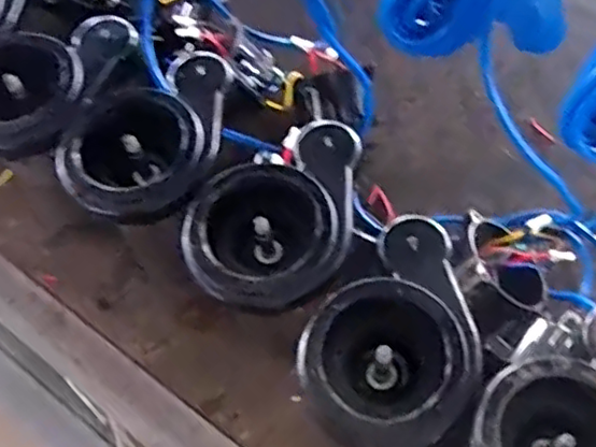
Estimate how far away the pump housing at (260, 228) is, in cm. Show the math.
Edge pixels: (301, 127), (300, 303)
True span ≈ 14.1 cm
Apparent span = sqrt((301 - 300)^2 + (303 - 127)^2) = 176 px
Focal length ≈ 680 px
Depth = focal length * true span / apparent span = 680 * 14.1 / 176 = 54.5 cm
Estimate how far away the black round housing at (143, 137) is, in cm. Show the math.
Edge pixels: (55, 172), (233, 79)
True span ≈ 17.2 cm
Apparent span = sqrt((233 - 55)^2 + (172 - 79)^2) = 201 px
Depth = focal length * true span / apparent span = 680 * 17.2 / 201 = 58.2 cm
